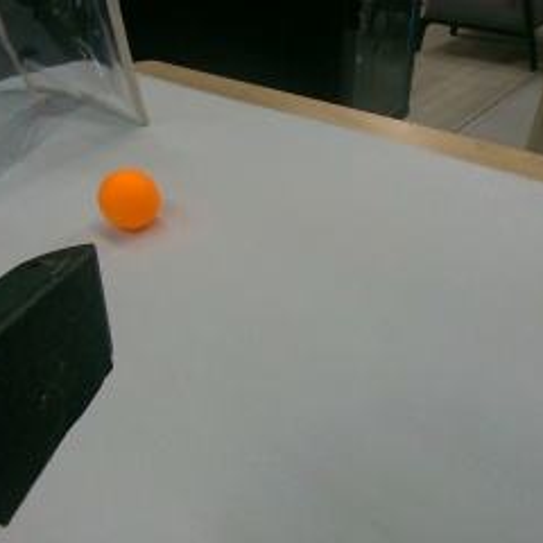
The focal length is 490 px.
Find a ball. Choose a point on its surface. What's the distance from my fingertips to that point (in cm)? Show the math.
Where the fingertips would meet: at (345, 299), depth ~ 11.2 cm
Ball: at (130, 202), depth ~ 32.0 cm
Ahead = object depth - fingertip depth = 32.0 - 11.2 = 20.8 cm
Right of the fingertips ~ -12.4 cm
Down from the fingertips ~ -5.1 cm
Distance = sqrt(ahead**2 + right**2 + down**2) = sqrt(20.8**2 + (-12.4)**2 + (-5.1)**2) = 24.7 cm
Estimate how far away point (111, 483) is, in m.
0.20
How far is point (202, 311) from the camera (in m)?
0.28
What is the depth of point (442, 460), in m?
0.20
